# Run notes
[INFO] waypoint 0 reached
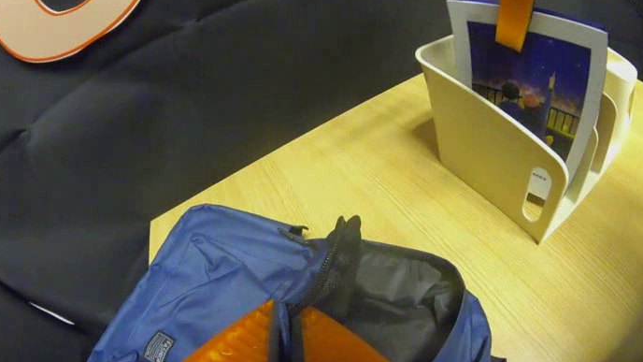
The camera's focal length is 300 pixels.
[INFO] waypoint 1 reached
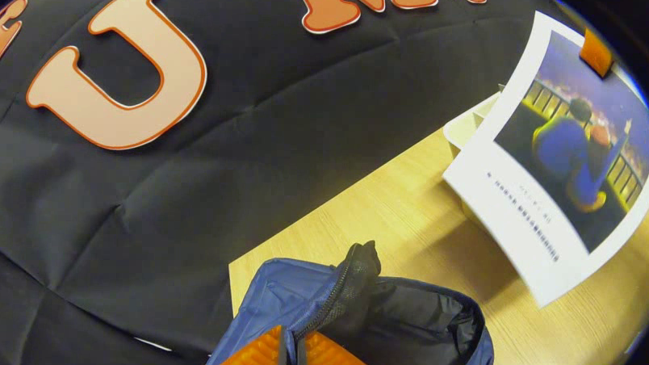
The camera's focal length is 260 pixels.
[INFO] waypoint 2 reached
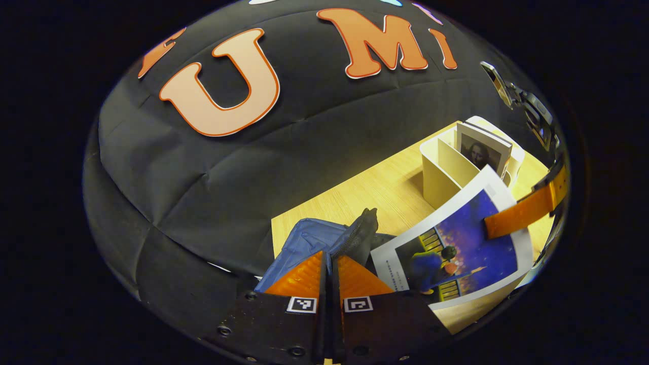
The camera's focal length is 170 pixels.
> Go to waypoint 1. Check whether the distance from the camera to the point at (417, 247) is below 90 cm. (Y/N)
Y.
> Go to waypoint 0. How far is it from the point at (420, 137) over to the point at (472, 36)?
26.1 cm.
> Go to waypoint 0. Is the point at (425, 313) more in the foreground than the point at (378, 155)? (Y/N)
Y.
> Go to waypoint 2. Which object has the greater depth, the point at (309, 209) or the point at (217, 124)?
The point at (309, 209).
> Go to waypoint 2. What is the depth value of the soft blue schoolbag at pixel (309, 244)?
37.0 cm.
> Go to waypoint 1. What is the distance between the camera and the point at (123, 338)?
35.9 cm.
